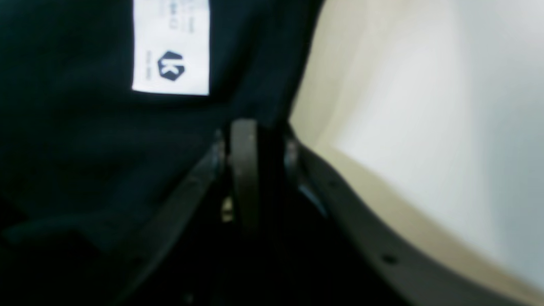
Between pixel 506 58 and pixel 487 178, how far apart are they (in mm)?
44

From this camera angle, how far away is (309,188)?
0.270 ft

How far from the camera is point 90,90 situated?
11.8cm

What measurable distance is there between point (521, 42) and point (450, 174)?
0.05m

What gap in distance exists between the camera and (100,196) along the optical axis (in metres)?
0.12

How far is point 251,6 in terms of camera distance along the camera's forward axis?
111mm

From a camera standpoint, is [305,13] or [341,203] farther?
[305,13]

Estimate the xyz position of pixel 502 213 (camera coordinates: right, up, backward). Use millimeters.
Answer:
(82, -22, -100)

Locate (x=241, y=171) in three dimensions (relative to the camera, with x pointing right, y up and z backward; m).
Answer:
(-0.011, -0.007, -0.097)

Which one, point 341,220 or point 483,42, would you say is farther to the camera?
point 483,42

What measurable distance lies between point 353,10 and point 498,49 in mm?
54

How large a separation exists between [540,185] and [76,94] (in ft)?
0.60

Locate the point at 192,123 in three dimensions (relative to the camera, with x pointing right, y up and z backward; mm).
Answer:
(-33, 12, -115)

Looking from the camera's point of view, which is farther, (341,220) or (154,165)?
(154,165)

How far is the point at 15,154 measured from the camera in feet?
0.40

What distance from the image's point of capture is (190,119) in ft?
0.38

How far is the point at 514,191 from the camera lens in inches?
3.93

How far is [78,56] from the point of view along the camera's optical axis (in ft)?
0.39

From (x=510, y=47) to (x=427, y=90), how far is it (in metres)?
0.03

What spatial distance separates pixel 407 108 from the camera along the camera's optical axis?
0.11 meters

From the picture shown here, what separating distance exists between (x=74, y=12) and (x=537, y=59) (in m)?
0.18
